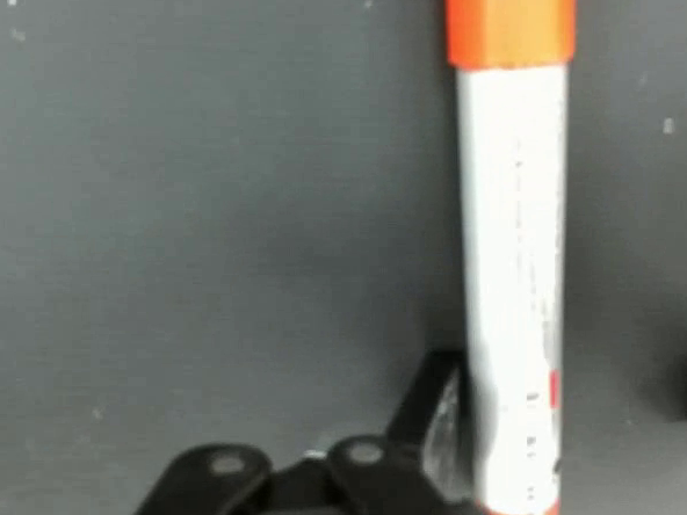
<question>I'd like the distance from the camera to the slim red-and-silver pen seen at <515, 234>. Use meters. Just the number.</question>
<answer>0.137</answer>
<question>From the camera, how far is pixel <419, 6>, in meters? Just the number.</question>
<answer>0.139</answer>
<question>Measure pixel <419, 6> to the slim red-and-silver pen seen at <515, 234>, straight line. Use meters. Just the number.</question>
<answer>0.040</answer>
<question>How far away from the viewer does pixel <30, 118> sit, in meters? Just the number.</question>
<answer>0.145</answer>
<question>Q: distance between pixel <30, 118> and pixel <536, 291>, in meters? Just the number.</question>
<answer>0.087</answer>
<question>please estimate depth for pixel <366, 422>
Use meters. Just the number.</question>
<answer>0.165</answer>
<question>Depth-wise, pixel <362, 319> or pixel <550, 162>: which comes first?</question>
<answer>pixel <550, 162></answer>
